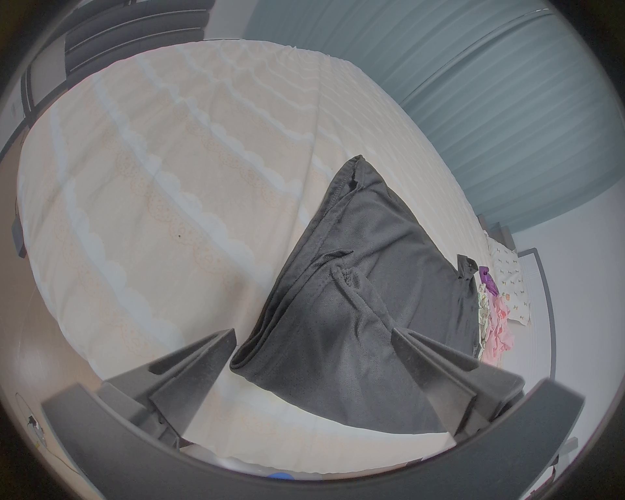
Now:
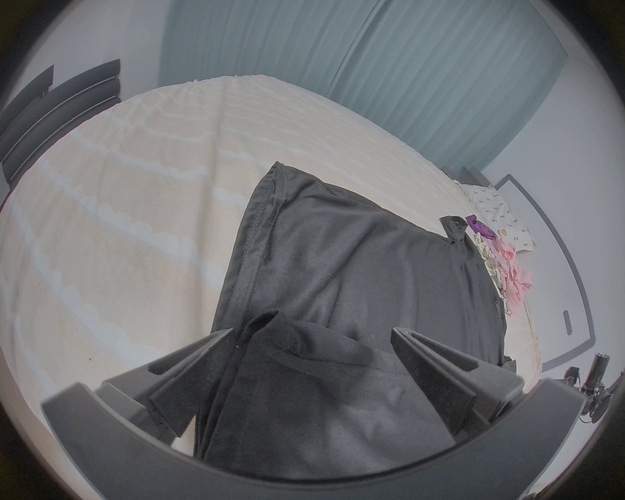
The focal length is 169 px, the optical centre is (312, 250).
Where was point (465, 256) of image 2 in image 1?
[465, 294]
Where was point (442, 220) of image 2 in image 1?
[459, 256]
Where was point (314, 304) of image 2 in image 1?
[361, 263]
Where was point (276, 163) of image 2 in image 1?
[360, 156]
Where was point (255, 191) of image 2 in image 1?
[340, 170]
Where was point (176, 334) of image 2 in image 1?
[268, 242]
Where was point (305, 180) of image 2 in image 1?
[376, 178]
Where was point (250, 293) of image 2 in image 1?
[325, 237]
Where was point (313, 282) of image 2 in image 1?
[364, 249]
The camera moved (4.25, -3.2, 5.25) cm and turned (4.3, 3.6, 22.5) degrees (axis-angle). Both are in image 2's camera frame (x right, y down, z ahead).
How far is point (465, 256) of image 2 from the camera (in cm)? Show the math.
In image 1: (465, 294)
Lens distortion: too large to triangulate
Depth by eye ≈ 30.7 cm
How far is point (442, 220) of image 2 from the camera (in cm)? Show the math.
In image 1: (459, 256)
Lens distortion: too large to triangulate
Depth by eye ≈ 36.0 cm
